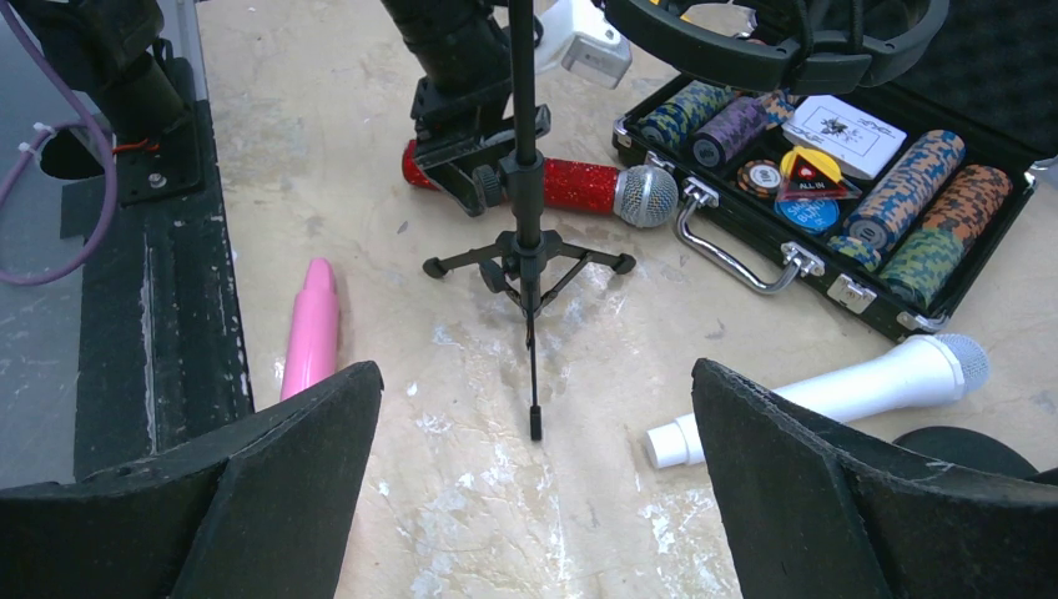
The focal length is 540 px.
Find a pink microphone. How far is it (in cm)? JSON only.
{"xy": [310, 367], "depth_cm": 36.2}
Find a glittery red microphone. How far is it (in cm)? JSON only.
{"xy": [585, 187], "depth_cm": 43.9}
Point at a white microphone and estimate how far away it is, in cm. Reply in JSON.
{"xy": [935, 368], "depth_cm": 34.7}
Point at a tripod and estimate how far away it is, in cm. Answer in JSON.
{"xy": [527, 246], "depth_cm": 32.9}
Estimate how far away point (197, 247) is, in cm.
44.9
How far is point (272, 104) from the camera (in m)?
0.549
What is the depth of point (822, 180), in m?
0.454
